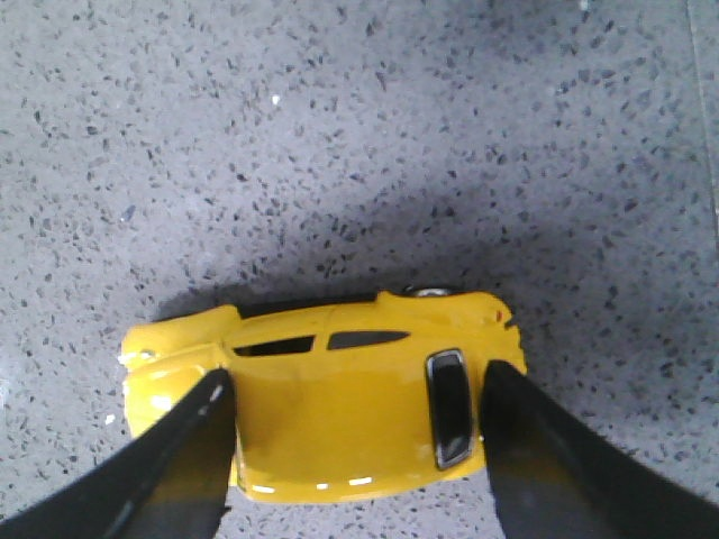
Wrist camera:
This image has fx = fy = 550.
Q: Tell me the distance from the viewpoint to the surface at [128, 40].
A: 6.0 in.
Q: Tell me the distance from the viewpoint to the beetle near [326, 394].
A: 4.7 in.
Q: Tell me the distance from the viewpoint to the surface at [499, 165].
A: 5.7 in.
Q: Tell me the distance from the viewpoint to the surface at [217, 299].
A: 6.3 in.
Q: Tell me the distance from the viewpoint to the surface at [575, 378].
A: 5.9 in.
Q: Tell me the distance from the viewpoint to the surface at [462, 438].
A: 4.8 in.
